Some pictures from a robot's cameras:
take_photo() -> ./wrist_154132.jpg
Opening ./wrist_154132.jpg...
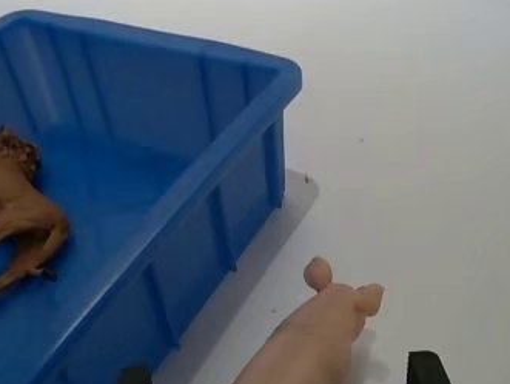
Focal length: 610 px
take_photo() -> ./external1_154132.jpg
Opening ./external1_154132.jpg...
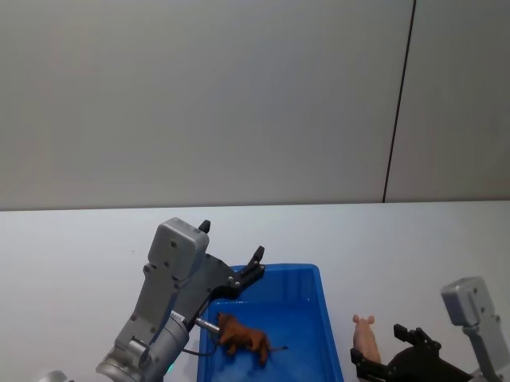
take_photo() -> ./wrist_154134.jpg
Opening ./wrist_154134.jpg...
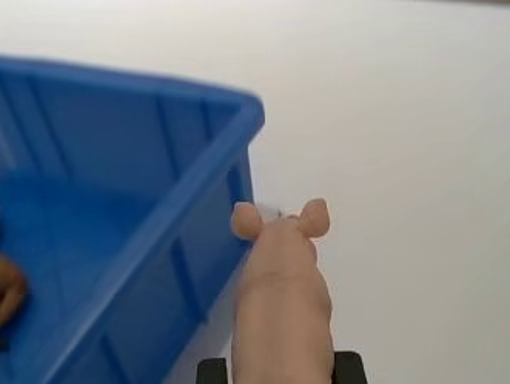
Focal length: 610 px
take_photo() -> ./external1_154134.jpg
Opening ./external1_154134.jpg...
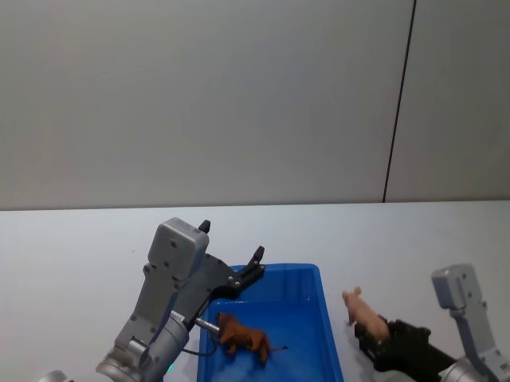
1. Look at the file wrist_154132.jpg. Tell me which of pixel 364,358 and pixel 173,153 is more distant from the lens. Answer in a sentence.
That's pixel 173,153.
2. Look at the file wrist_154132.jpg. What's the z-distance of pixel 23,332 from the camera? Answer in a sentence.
Pixel 23,332 sits about 26.1 centimeters away.
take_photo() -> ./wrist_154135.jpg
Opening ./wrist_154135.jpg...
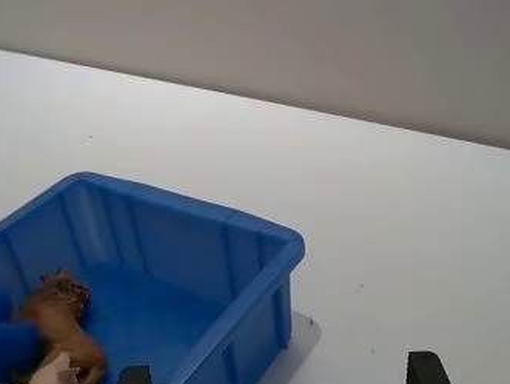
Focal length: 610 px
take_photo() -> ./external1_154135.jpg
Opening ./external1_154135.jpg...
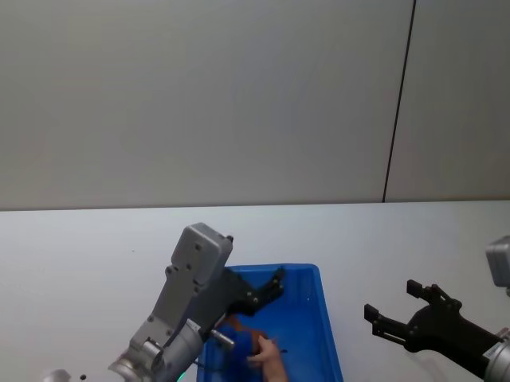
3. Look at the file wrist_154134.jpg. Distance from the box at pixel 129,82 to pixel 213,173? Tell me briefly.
Roughly 8.1 centimeters.
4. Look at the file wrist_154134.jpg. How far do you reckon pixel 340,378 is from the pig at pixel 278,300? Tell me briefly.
roughly 2.7 centimeters
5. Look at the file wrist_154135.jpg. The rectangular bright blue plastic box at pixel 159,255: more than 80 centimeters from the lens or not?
no
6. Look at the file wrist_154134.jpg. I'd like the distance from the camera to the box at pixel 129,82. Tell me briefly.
Looks like 28.3 centimeters.
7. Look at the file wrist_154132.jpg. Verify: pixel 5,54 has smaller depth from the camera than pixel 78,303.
no
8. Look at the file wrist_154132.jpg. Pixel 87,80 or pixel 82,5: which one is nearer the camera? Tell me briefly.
Looks like pixel 87,80.
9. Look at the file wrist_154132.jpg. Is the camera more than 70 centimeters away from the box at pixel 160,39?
no
